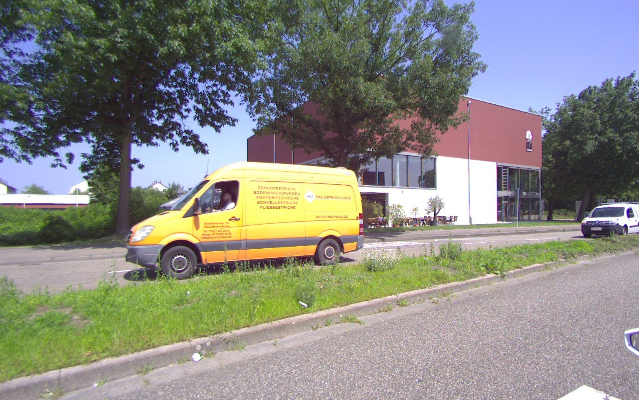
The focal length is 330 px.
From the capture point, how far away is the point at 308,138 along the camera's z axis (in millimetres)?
22515

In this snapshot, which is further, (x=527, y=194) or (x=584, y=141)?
(x=527, y=194)

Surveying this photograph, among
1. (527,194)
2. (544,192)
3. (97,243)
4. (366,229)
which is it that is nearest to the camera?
(366,229)

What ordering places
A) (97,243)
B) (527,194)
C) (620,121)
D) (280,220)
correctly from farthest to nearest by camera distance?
(527,194) > (620,121) > (97,243) > (280,220)

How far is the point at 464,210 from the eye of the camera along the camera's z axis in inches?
1505

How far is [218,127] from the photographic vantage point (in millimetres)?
16079

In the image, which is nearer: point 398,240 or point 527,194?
point 398,240

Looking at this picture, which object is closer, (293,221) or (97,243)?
(293,221)

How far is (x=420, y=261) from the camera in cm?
720

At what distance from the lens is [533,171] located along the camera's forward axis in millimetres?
53619

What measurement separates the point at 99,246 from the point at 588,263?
51.4ft

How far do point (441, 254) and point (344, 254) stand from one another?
11.4ft

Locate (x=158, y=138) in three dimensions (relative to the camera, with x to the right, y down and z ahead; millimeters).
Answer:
(-7819, -2933, 15712)

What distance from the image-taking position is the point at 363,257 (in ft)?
21.0

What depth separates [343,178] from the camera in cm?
912

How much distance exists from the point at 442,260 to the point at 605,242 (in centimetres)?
763

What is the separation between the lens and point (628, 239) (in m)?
11.7

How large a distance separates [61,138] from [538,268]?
54.0 ft

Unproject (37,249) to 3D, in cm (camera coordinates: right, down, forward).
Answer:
(-996, 158, 1148)

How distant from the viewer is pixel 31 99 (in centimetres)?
1171

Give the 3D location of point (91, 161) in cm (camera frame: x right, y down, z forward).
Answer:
(-1104, -190, 1571)

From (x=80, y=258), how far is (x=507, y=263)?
41.1 feet

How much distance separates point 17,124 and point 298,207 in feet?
46.4
